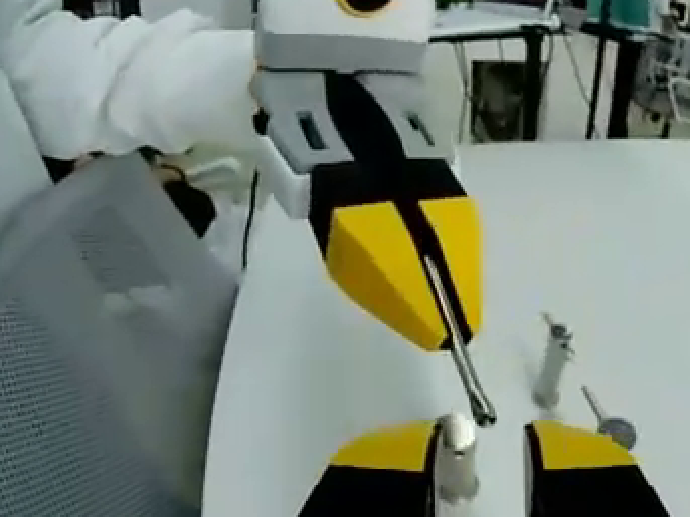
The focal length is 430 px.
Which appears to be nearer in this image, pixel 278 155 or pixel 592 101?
pixel 278 155

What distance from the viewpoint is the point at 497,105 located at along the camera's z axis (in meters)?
2.139

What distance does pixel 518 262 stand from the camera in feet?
1.182

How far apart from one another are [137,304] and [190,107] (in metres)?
0.142

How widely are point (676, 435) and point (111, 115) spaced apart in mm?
437

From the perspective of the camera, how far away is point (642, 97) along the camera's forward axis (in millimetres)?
1758

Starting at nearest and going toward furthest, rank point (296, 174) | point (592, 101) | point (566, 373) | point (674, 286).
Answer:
point (296, 174), point (566, 373), point (674, 286), point (592, 101)

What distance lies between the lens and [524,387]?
0.832 ft

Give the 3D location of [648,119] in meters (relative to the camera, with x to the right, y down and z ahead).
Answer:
(1.711, -0.814, 1.903)

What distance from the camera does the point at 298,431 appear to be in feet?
0.845

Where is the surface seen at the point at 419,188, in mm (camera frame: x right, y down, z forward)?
(25, -24, 143)

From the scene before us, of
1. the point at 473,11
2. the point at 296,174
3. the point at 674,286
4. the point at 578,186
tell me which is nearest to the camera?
the point at 296,174

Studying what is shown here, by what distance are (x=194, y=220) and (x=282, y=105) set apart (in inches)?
32.42

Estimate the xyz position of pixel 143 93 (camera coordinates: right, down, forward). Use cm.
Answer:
(-14.7, -10.8, 25.8)

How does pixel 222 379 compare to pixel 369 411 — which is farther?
pixel 222 379

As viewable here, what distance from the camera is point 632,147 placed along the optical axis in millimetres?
546

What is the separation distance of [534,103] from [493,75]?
1.415 m

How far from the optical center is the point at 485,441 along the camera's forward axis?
228 mm

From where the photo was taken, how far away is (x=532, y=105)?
0.827 m

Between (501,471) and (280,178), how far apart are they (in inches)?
7.65

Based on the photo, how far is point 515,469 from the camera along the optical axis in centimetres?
20.8

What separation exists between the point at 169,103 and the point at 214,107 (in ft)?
0.114

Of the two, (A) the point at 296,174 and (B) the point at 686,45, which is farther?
(B) the point at 686,45
